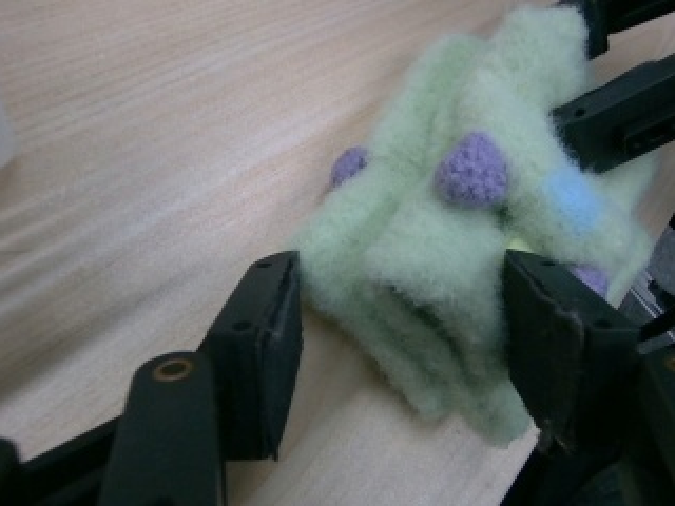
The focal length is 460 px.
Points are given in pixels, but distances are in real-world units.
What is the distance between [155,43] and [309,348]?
0.305 ft

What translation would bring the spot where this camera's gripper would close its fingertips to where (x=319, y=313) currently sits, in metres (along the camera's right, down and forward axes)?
(-0.021, 0.008, 0.005)

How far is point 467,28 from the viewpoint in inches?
7.26

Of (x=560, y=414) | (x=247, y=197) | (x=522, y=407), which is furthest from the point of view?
(x=247, y=197)

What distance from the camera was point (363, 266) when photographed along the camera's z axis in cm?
10.5

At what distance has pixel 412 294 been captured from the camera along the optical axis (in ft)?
0.29

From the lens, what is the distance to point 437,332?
0.332 feet

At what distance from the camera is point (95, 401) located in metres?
0.09

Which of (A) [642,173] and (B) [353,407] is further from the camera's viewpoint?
(A) [642,173]

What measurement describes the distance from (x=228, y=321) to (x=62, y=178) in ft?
0.21

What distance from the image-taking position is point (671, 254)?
50.81 inches

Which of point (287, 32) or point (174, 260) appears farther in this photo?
point (287, 32)

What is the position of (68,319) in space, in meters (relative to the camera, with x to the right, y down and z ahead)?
(-0.055, 0.014, 0.098)

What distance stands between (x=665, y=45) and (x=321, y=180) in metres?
0.24

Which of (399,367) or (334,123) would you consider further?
(334,123)

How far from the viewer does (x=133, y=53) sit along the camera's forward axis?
0.12 metres

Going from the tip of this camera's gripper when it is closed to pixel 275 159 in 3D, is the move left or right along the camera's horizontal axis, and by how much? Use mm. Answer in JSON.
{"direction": "left", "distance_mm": 34}

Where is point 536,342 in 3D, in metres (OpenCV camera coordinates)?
(0.035, 0.016, 0.079)

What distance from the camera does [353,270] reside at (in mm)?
108

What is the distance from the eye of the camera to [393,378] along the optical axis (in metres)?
0.11

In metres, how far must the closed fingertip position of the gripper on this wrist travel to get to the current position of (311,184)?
0.04

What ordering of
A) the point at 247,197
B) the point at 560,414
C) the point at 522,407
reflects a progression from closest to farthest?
the point at 560,414 → the point at 522,407 → the point at 247,197

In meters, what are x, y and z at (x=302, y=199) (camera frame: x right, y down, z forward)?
(-0.009, -0.015, 0.128)

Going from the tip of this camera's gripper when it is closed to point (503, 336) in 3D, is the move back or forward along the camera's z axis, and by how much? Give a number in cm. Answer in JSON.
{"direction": "back", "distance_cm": 2.2}

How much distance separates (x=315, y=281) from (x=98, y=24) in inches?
3.55

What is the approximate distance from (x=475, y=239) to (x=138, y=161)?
0.08 m

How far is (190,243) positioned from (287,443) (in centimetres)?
5.2
